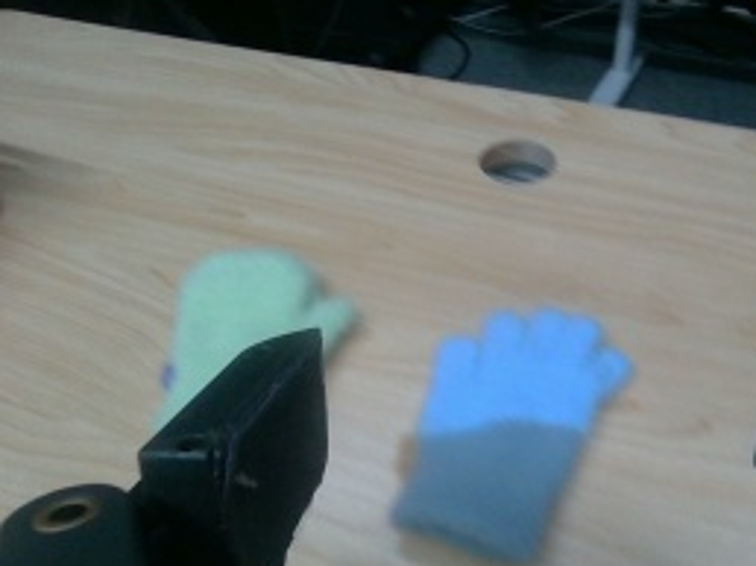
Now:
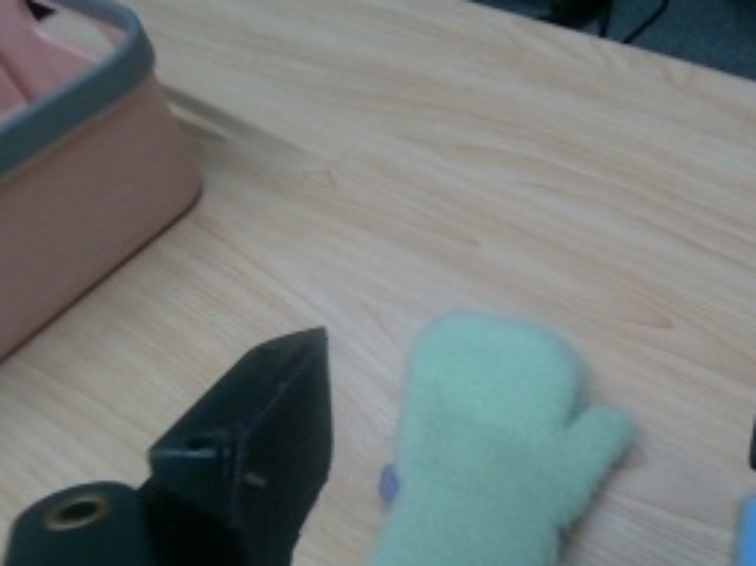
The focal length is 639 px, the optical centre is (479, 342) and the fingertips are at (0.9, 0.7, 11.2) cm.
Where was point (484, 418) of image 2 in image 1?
[238, 317]
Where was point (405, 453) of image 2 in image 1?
[178, 352]
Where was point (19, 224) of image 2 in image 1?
out of view
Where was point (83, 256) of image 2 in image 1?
out of view
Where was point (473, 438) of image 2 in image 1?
[230, 332]
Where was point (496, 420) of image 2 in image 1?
[246, 315]
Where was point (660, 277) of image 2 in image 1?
[385, 217]
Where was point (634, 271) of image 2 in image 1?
[365, 216]
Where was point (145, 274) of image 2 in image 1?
out of view
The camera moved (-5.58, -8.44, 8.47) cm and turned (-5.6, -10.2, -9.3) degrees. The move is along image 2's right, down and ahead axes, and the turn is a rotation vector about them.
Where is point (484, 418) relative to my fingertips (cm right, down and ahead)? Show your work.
Same point in image 1: (238, 317)
Lens distortion: small
With the camera's turn undone = (238, 317) rotated by (5.6, 10.2, 9.3) degrees = (370, 228)
Disparity in y = 228 - 418 = -190 px
Pixels from centre = 228 - 342 = -114 px
Depth = (focal length * move down - pixels from centre * move ahead) / disparity = (639 * (-8.44) - (-114) * 8.47) / (-190) = (-5393.16 - (-965.58)) / (-190) = -4427.58 / (-190) = 23.3 cm
Right of the camera = (x - centre x) * depth / focal length = (484 - 479) * 23.3 / 639 = 0.2 cm
Down from the camera = (y - centre y) * depth / focal length = (418 - 342) * 23.3 / 639 = 2.8 cm
From the fingertips = (right, down, depth) - fingertips = (0.2, 2.8, 23.3) - (0.9, 0.7, 11.2) = (-0.7, 2.1, 12.1) cm
Between the fingers? no
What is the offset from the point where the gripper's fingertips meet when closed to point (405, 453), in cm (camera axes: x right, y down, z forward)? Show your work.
Same point in image 1: (178, 352)
Lens distortion: small
With the camera's turn undone = (178, 352) rotated by (5.6, 10.2, 9.3) degrees = (313, 254)
Disparity in y = 254 - 453 = -199 px
Pixels from centre = 254 - 342 = -88 px
Depth = (focal length * move down - pixels from centre * move ahead) / disparity = (639 * (-8.44) - (-88) * 8.47) / (-199) = (-5393.16 - (-745.36)) / (-199) = -4647.8 / (-199) = 23.4 cm
Right of the camera = (x - centre x) * depth / focal length = (405 - 479) * 23.4 / 639 = -2.7 cm
Down from the camera = (y - centre y) * depth / focal length = (453 - 342) * 23.4 / 639 = 4.1 cm
From the fingertips = (right, down, depth) - fingertips = (-2.7, 4.1, 23.4) - (0.9, 0.7, 11.2) = (-3.6, 3.4, 12.2) cm
Between the fingers? no
